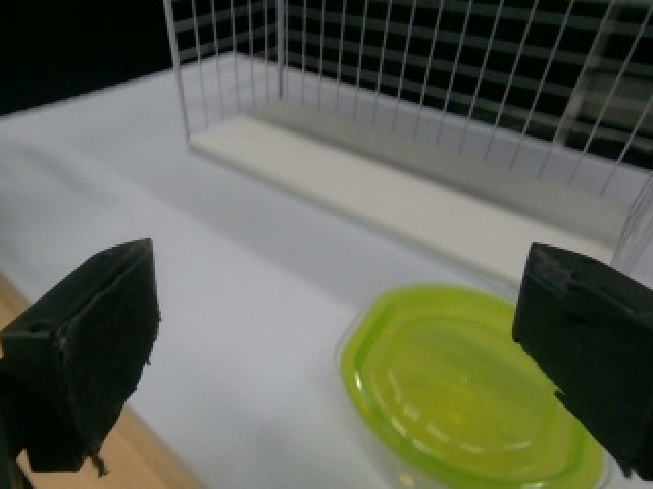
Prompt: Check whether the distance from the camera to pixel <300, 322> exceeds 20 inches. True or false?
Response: false

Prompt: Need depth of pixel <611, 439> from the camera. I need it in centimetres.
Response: 7.1 centimetres

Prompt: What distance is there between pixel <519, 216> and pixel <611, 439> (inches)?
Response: 13.0 inches

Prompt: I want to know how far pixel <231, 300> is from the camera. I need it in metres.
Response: 0.303 metres

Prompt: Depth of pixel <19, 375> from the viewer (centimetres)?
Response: 5.7 centimetres

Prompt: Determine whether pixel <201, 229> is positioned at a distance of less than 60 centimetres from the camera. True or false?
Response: true

